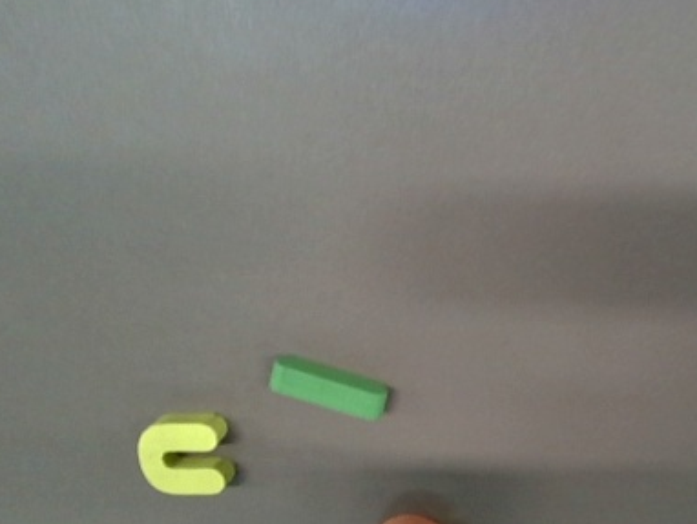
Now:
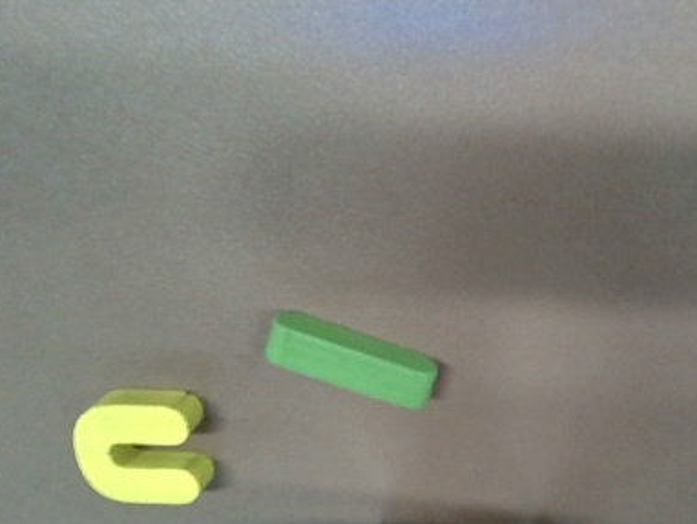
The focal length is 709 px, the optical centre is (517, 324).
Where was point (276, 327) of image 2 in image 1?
[276, 366]
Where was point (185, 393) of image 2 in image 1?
[214, 415]
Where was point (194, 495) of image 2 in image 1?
[221, 487]
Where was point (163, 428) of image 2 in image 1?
[199, 439]
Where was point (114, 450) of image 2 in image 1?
[165, 456]
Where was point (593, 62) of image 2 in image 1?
[478, 185]
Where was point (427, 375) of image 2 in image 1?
[381, 396]
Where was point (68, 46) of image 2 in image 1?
[137, 186]
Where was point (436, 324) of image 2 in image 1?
[386, 360]
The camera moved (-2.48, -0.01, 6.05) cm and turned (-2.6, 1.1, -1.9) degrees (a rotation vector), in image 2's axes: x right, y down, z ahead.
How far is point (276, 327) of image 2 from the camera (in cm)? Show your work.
In image 1: (276, 366)
Lens distortion: small
Without the rotation = (276, 366) rotated by (2.6, -1.1, 1.9) degrees = (260, 326)
Parallax in x = 260 - 276 = -16 px
Pixels from centre = 260 - 517 = -257 px
Depth = (focal length × move right - pixels from centre × move ahead) / parallax = (709 × (-2.48) - (-257) × 6.05) / (-16) = (-1758.32 - (-1554.85)) / (-16) = -203.47 / (-16) = 12.7 cm
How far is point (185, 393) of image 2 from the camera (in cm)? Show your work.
In image 1: (214, 415)
Lens distortion: small
Without the rotation = (214, 415) rotated by (2.6, -1.1, 1.9) degrees = (197, 373)
Parallax in y = 373 - 393 = -20 px
Pixels from centre = 373 - 324 = 49 px
Depth = (focal length × move down - pixels from centre × move ahead) / parallax = (709 × (-0.01) - 49 × 6.05) / (-20) = (-7.09 - 296.45) / (-20) = -303.54 / (-20) = 15.2 cm
